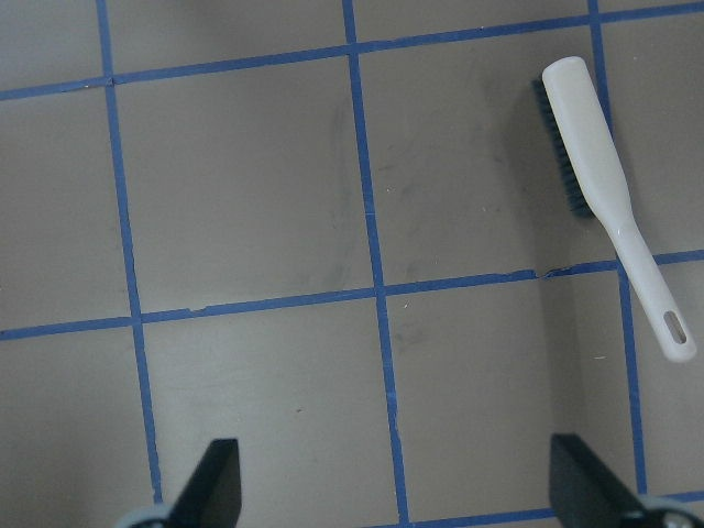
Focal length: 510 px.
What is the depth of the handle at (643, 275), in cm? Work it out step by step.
Real size ~ 11.9 cm
Edge pixels: (619, 227), (686, 360)
Size in the image = sqrt((686 - 619)**2 + (360 - 227)**2) = 149 px
Depth = focal length * real size / size in the image = 510 * 11.9 / 149 = 40.7 cm
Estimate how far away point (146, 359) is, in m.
0.512
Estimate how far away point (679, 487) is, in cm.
50.4
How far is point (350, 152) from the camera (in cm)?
50.0
